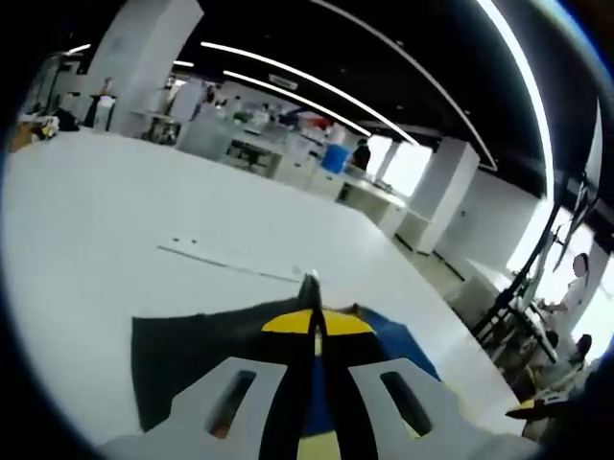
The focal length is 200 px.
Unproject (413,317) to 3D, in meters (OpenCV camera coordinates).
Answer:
(0.217, 0.204, 0.381)

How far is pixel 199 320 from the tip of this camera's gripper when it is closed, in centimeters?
15.7

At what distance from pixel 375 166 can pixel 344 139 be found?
1.37 meters

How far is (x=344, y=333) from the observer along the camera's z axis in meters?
0.08

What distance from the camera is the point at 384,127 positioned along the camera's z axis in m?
6.06

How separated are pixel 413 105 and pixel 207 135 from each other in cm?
404.7

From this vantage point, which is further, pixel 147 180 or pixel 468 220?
pixel 468 220

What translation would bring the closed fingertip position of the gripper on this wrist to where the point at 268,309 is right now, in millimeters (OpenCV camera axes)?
(-62, 64, 134)

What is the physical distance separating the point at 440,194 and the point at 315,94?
15.721 feet

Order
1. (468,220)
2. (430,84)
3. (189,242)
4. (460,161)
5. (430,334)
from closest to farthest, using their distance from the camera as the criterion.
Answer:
1. (189,242)
2. (430,334)
3. (430,84)
4. (460,161)
5. (468,220)

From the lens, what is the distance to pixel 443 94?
2194 mm

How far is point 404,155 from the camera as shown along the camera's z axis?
18.202 feet

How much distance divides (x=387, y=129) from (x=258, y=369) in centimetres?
718.7

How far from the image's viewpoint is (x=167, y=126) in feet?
7.41

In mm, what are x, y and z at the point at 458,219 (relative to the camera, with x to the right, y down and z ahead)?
(3462, -135, 4057)

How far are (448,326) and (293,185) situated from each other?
207.0 cm

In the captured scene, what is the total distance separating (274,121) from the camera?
18.702 ft

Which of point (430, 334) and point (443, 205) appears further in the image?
point (443, 205)

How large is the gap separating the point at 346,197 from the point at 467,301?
2.76 meters

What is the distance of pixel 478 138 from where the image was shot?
104.96 inches

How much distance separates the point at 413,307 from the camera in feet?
1.38

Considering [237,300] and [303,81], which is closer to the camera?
[237,300]

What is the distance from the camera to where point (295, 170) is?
218.2 cm

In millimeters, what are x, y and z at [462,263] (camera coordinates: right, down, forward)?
(3343, 849, 3671)

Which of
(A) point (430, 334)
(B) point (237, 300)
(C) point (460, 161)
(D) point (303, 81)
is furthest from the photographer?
(D) point (303, 81)

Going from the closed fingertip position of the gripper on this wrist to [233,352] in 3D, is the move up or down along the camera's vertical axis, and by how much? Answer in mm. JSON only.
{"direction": "down", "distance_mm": 86}

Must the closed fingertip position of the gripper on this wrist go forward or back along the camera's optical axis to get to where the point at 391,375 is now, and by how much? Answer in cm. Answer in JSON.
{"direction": "back", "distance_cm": 7.2}
